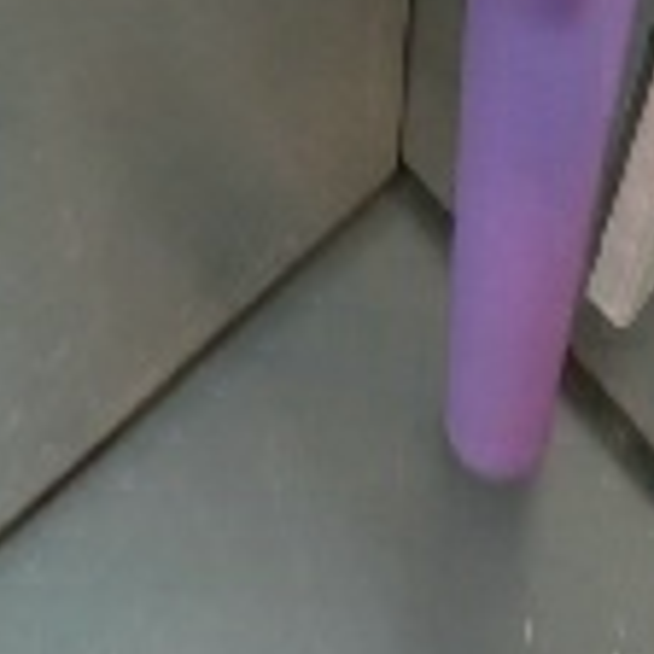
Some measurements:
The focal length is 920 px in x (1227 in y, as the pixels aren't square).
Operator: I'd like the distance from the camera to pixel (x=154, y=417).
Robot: Its depth is about 28.7 centimetres.
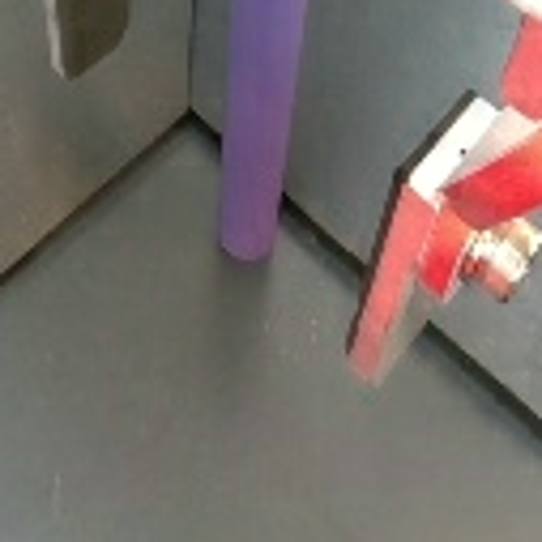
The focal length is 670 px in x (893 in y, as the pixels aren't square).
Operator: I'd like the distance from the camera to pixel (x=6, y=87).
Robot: Its depth is about 33.7 centimetres.
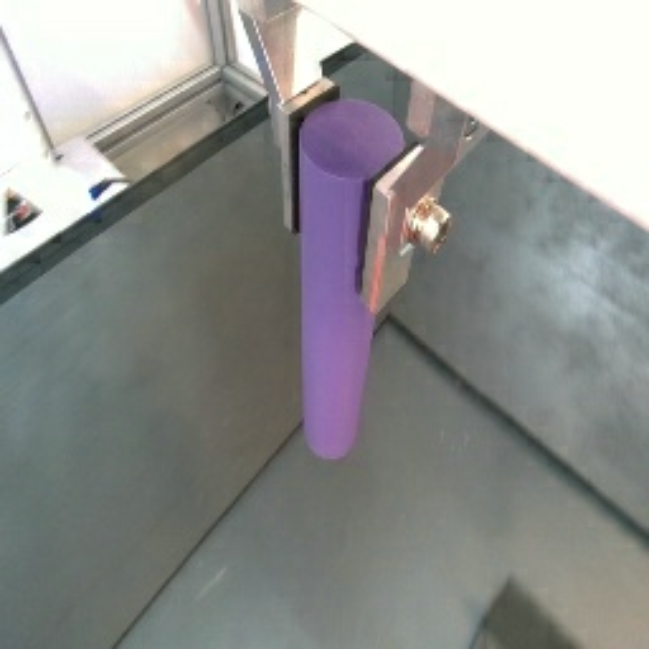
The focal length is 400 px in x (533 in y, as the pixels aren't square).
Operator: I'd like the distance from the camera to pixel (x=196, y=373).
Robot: Its depth is about 34.8 centimetres.
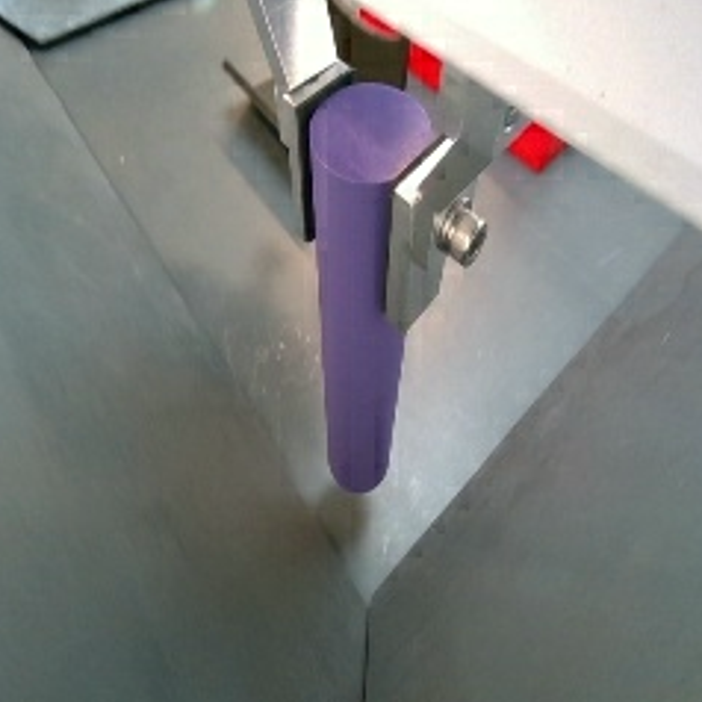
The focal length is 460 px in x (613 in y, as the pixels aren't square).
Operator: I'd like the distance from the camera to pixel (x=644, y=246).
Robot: Its depth is about 36.9 centimetres.
